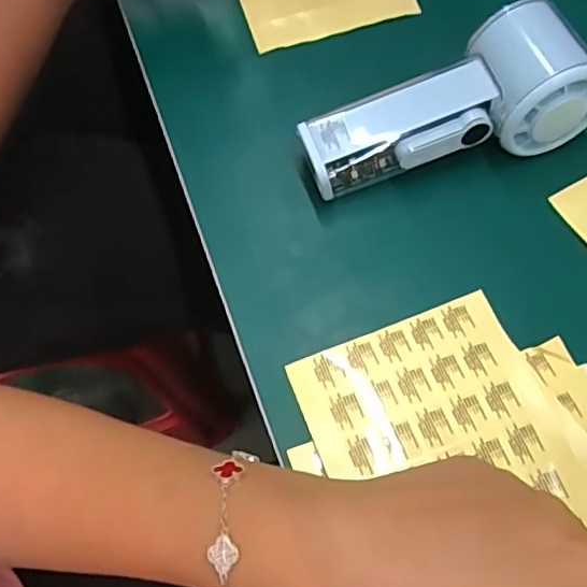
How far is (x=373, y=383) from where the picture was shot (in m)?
0.286

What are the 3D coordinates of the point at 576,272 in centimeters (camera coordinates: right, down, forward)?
(14.5, -1.1, 30.7)

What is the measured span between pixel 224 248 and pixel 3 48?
0.179m

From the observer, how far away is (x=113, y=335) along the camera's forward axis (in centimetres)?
56.9

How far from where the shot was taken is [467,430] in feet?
0.889

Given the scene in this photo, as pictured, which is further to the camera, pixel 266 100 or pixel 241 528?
pixel 266 100

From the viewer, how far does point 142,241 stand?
57.4 centimetres

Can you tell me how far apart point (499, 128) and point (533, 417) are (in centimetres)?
14.7

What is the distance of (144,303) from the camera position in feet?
1.803

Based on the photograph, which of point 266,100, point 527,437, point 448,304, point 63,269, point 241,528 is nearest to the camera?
point 241,528

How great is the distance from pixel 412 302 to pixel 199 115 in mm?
173

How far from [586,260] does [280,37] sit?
223 mm

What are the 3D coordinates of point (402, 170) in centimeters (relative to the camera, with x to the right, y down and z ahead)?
(5.8, -6.5, 32.5)

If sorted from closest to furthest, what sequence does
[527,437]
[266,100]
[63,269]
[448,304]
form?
1. [527,437]
2. [448,304]
3. [266,100]
4. [63,269]

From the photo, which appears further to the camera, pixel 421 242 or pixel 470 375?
pixel 421 242

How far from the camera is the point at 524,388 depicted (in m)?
0.277

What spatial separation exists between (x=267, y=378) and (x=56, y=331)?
31.6 centimetres

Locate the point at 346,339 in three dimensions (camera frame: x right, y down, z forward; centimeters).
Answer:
(2.6, 2.3, 29.9)

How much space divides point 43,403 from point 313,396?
0.387 ft

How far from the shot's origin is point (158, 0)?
40.6 cm

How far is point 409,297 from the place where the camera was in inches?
12.02

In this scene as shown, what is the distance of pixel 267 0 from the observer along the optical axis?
389mm

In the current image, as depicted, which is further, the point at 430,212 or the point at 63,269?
the point at 63,269
